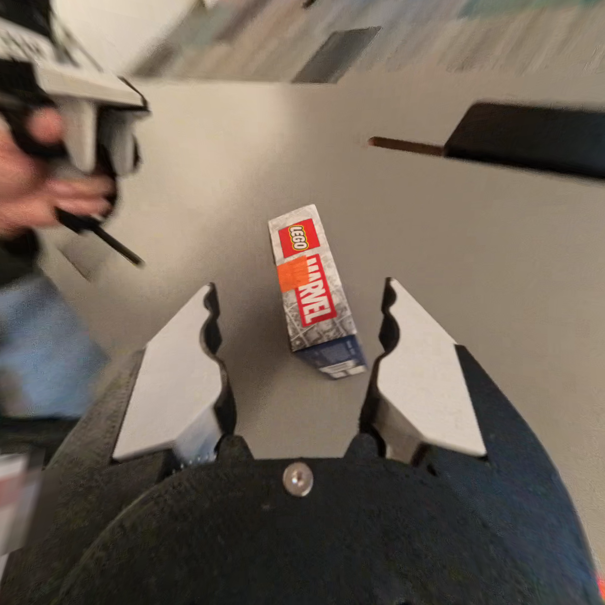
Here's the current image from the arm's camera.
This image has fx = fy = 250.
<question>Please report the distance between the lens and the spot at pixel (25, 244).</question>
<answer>Roughly 25.2 centimetres.</answer>
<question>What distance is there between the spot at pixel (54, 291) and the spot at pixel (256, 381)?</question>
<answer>Roughly 243.6 centimetres.</answer>
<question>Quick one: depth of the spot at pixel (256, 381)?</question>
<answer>Roughly 32.1 centimetres.</answer>
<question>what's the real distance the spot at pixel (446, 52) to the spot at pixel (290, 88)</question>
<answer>Roughly 165.7 centimetres.</answer>
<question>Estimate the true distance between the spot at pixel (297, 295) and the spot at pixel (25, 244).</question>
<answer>Roughly 28.6 centimetres.</answer>
